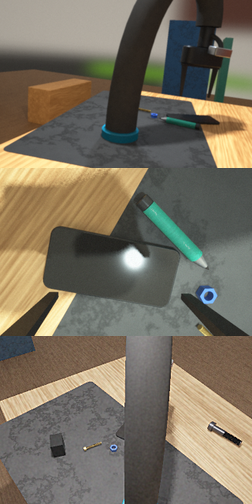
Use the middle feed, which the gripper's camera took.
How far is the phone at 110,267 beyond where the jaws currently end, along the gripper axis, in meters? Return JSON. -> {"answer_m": 0.069}
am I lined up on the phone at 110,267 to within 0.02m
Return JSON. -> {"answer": true}
